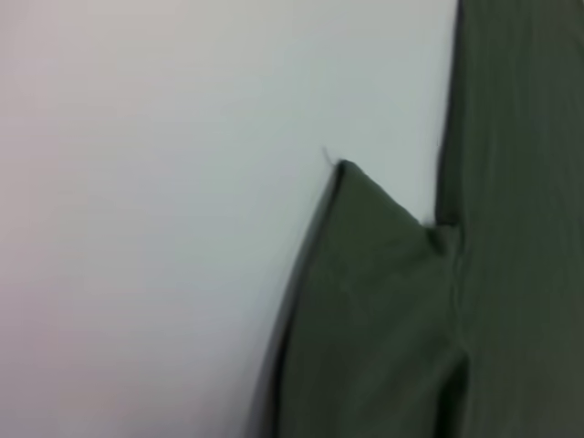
Prompt: Is it point (389, 290) or point (49, 332) that's closer to the camera?
Response: Point (49, 332)

Prompt: Which is nearest the camera out of point (67, 255) and point (237, 280)?
Response: Point (67, 255)

Prompt: Need the farther of point (130, 177) and point (248, 287) from the camera.
Response: Point (248, 287)

Prompt: Looking at this photo, what's the depth of point (557, 221), in cm? Roughly is fine. Don't use digits.
Response: Forty-seven centimetres

Prompt: distance from point (237, 280) to point (130, 177), in cm? Roughly is fine. Don't use digits.
Response: Six centimetres

